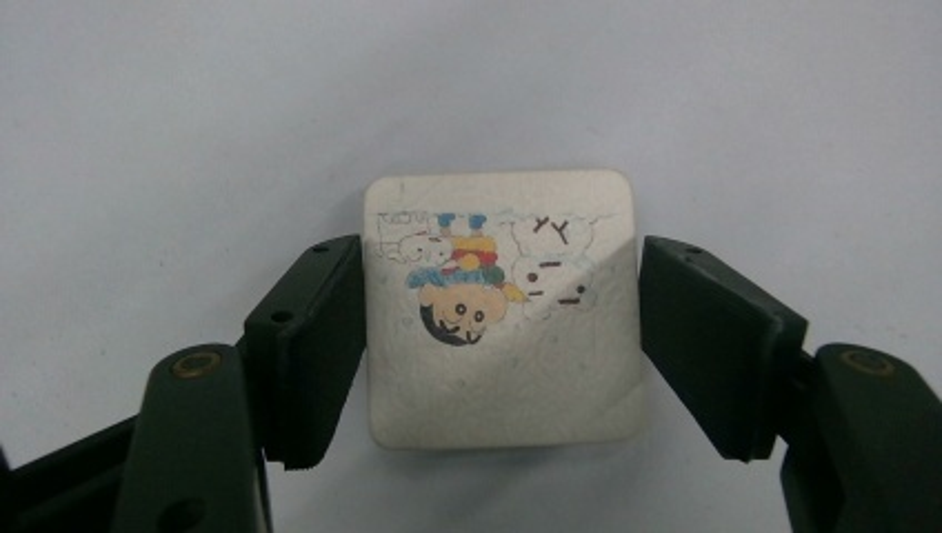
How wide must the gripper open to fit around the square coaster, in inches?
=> about 2.0 inches
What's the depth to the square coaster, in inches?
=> about 3.6 inches
